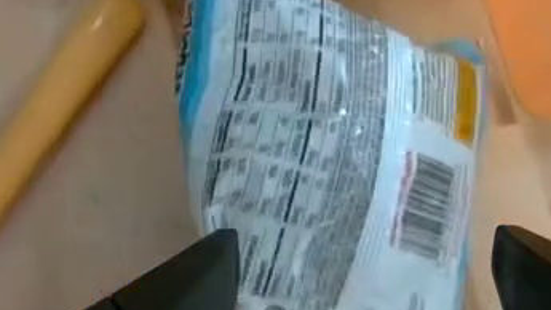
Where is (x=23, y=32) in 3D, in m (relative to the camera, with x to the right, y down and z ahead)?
(-0.088, -0.043, 0.194)

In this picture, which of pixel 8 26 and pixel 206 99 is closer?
pixel 206 99

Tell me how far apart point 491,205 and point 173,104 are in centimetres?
13.2

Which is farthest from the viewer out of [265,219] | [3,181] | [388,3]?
[388,3]

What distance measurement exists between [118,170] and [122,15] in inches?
2.15

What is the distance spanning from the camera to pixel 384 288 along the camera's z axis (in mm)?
150

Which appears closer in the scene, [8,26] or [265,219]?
[265,219]

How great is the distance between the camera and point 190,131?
14.8 cm

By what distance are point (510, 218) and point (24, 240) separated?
0.18 m

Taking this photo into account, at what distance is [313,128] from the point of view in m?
0.14

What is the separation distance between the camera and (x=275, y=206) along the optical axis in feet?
0.45

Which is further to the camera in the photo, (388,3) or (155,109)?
(388,3)

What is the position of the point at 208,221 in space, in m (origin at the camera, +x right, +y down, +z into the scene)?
(-0.017, 0.017, 0.138)

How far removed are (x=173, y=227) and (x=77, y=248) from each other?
3.1 centimetres

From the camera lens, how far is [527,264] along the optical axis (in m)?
0.09

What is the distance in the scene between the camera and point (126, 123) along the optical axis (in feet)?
0.63

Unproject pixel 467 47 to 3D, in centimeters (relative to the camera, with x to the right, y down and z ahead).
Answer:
(8.2, -4.6, 21.6)

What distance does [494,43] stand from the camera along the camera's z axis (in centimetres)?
22.3

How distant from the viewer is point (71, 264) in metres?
0.18

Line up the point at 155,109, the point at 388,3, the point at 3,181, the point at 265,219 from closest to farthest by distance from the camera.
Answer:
the point at 265,219
the point at 3,181
the point at 155,109
the point at 388,3

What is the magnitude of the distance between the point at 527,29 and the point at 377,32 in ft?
0.26

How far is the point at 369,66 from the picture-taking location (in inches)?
6.09
